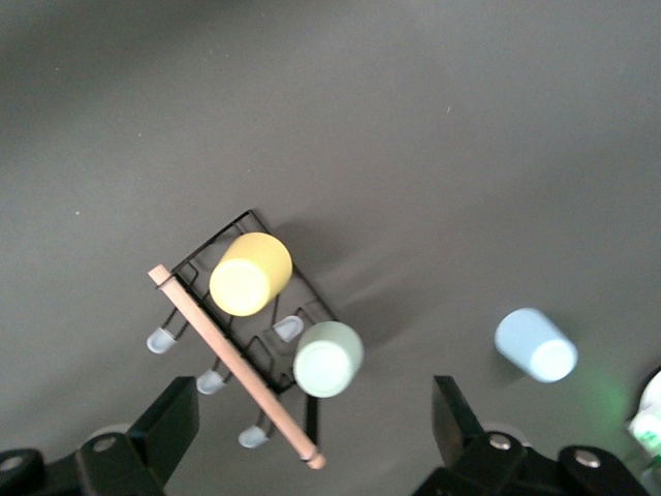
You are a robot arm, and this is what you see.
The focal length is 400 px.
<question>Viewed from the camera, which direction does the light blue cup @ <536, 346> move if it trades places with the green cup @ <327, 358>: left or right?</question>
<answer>left</answer>
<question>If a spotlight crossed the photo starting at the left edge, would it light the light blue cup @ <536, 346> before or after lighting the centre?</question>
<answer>after</answer>
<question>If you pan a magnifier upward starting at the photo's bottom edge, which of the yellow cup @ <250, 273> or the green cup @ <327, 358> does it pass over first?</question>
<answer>the green cup</answer>
